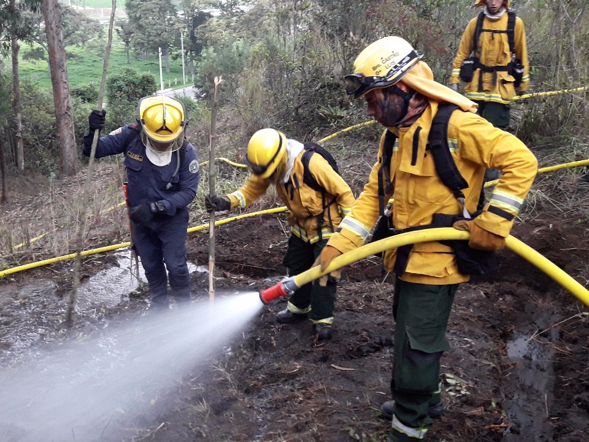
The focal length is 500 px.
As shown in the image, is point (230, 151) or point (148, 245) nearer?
point (148, 245)

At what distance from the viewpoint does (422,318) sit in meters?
2.76

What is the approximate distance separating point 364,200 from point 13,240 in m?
5.28

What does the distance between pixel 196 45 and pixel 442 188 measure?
29498 millimetres

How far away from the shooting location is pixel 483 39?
5.84m

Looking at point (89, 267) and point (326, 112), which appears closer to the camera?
point (89, 267)

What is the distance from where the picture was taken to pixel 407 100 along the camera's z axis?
2.64 metres

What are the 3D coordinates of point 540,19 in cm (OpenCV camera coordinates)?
(460, -379, 982)

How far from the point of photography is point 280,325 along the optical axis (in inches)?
183

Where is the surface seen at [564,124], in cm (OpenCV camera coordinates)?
(359, -128, 700)

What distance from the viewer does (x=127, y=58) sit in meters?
39.7

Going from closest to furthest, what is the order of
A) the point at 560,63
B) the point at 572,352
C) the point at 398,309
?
the point at 398,309 < the point at 572,352 < the point at 560,63

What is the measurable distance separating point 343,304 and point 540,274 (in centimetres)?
201

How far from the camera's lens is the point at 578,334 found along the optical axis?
4.22m

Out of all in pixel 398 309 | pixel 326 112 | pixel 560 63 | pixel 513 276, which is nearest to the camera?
pixel 398 309

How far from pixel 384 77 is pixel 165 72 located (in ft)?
117

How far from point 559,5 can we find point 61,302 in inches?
325

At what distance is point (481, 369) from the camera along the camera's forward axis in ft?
12.6

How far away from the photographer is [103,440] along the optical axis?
324 cm

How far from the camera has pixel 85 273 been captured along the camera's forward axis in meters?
5.61

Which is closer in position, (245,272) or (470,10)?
(245,272)

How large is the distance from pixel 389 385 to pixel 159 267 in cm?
228

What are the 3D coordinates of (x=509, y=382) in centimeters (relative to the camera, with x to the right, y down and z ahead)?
(160, 120, 387)
